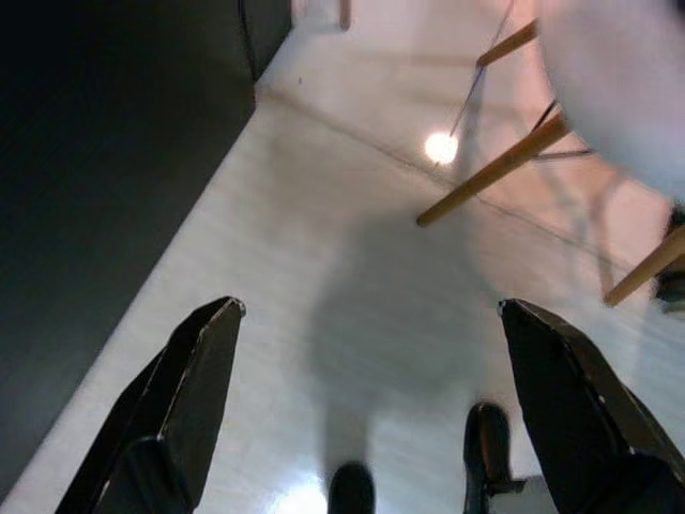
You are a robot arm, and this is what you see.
Prompt: What is the depth value of the surface at (x=97, y=379)? Measure in meters.
Response: 0.599 metres.

Prompt: What is the depth value of the surface at (x=381, y=73)? Measure in meters.
Response: 0.821 metres.

Prompt: What is the depth value of the surface at (x=157, y=296)? Measure in meters.
Response: 0.637 metres.

Prompt: What is the depth value of the surface at (x=164, y=449)? Measure in meters.
Response: 0.067 metres.

Prompt: What is the depth value of the surface at (x=637, y=436)? Measure in meters.
Response: 0.067 metres.

Prompt: What is the depth value of the surface at (x=308, y=319)? Measure in meters.
Response: 0.660 metres.

Prompt: Could you estimate how far the surface at (x=492, y=203) is from the camera? Measure in meters.
Response: 0.746 metres.

